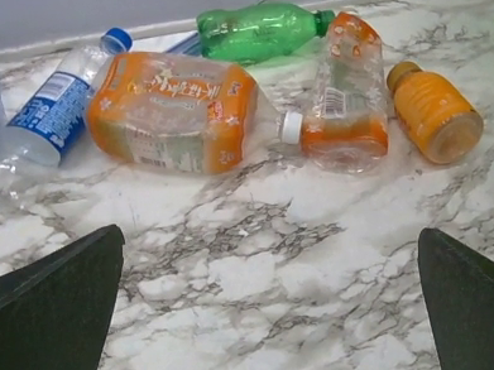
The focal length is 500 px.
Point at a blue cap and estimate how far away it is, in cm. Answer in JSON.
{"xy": [118, 34], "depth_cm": 54.4}
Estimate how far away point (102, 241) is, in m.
0.134
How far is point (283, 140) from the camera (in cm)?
47.6
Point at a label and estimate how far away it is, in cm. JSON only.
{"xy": [51, 114], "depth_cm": 45.7}
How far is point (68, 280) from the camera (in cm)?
11.3
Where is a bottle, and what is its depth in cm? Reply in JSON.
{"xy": [437, 119], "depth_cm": 45.9}
